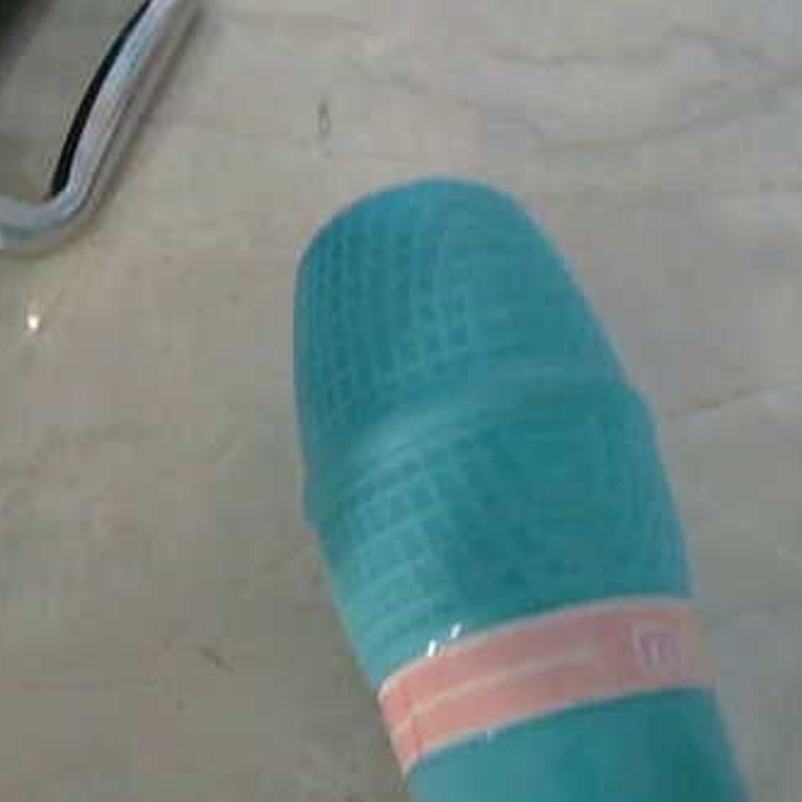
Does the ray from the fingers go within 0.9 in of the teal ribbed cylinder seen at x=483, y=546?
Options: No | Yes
Yes
